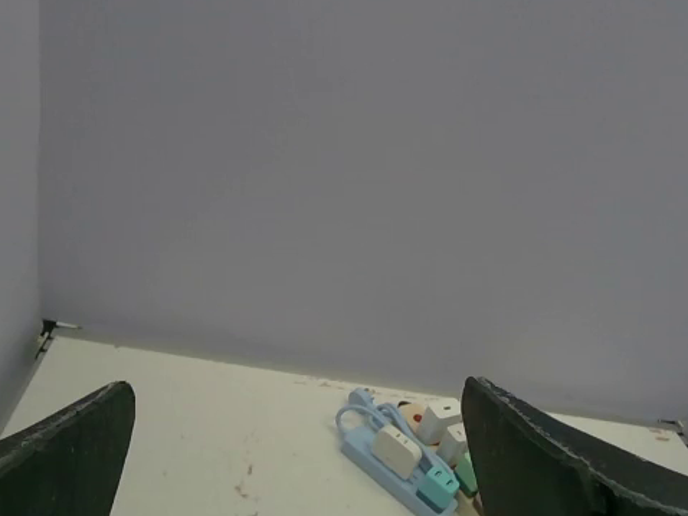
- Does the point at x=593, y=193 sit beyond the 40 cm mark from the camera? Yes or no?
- Yes
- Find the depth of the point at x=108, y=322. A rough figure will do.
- 87 cm
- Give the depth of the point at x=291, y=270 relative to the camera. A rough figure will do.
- 84 cm
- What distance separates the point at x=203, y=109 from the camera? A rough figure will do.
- 72 cm
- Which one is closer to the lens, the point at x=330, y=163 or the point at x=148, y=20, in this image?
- The point at x=148, y=20
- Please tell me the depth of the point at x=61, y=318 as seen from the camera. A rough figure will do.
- 86 cm
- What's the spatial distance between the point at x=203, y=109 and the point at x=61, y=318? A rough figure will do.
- 41 cm
